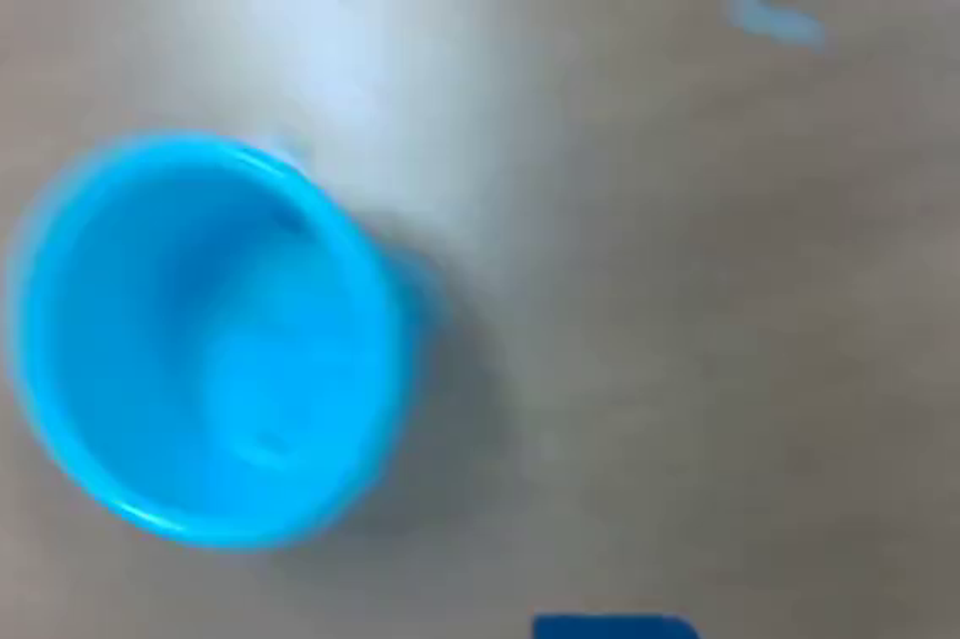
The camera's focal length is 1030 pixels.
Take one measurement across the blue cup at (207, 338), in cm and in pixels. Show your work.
Actual span ~ 9.9 cm
Edge pixels: (70, 476), (338, 208)
Apparent span = sqrt((338 - 70)**2 + (476 - 208)**2) = 379 px
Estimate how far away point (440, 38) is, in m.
0.310
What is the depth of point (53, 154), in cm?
33.9
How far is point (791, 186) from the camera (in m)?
0.296
